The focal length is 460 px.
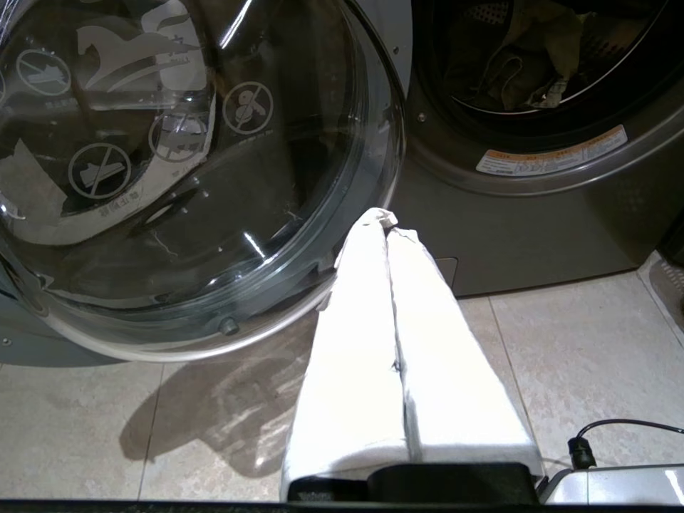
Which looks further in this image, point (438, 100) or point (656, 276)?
point (656, 276)

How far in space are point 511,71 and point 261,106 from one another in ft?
1.733

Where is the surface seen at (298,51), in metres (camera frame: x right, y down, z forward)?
(-0.042, -0.197, 0.450)

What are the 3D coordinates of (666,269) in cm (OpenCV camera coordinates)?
(69.3, 2.9, 98.5)

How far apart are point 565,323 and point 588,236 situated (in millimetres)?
179

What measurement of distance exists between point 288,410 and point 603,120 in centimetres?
70.6

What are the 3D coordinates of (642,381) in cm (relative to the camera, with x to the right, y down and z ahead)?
(54.3, 22.7, 83.1)

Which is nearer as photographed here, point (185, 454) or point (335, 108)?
point (335, 108)

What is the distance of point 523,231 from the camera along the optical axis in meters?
0.820

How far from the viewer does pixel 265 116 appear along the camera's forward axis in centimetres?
47.3

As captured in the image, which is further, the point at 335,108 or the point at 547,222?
the point at 547,222

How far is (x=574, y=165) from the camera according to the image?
750mm

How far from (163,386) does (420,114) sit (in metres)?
0.670

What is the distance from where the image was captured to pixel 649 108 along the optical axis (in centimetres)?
69.8

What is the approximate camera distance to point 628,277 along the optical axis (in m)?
0.982

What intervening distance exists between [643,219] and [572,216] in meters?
0.154

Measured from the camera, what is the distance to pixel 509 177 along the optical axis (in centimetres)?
75.1

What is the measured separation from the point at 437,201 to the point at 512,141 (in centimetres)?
14.3

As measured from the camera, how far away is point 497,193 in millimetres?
746

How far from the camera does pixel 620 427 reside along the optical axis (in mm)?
781

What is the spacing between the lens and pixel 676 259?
3.197 feet
